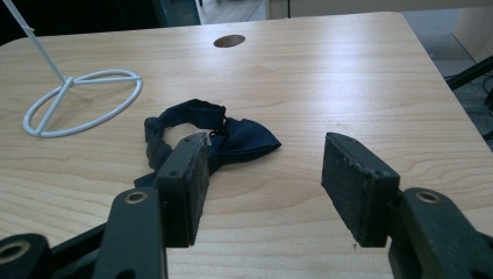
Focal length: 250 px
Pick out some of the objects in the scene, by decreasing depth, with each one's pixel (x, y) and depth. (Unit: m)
1. white wire stand: [105, 76]; 0.358 m
2. dark blue fabric scrunchie: [233, 141]; 0.194 m

